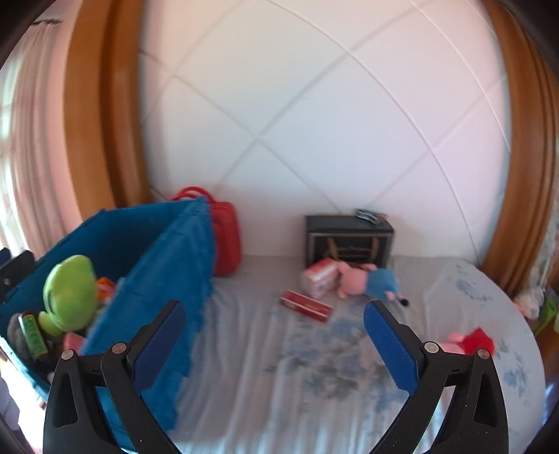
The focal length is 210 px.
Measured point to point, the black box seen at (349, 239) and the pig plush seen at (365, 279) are 12.7 cm apart.
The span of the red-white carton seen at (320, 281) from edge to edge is 12.1 cm.
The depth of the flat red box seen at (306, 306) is 56.4 cm.
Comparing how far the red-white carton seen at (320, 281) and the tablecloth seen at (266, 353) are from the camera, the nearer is the tablecloth.
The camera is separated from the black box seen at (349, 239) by 60.4 cm.
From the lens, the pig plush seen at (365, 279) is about 56.9 cm away.
